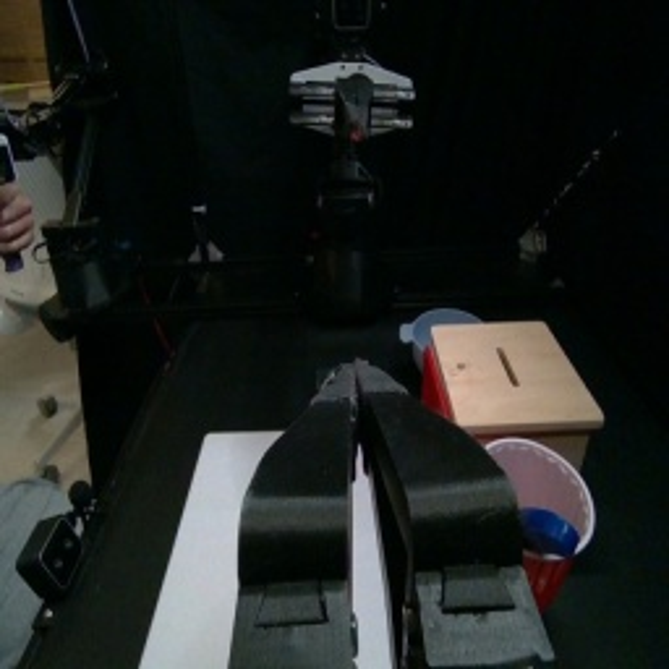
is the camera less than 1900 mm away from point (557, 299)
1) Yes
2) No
1
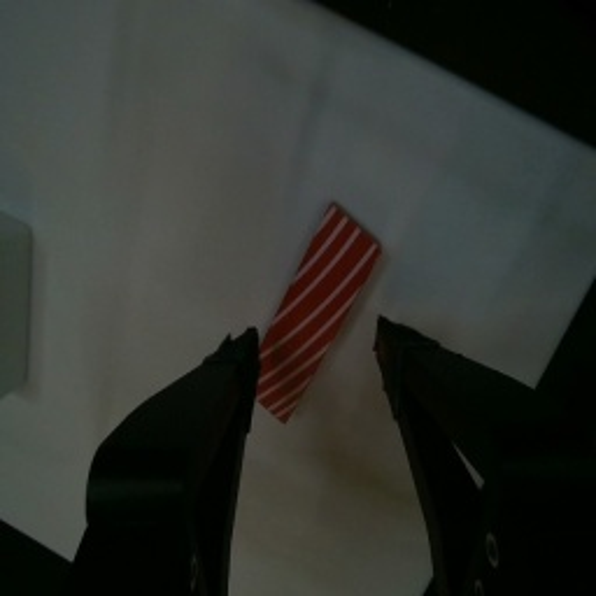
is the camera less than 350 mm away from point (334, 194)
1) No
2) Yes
2
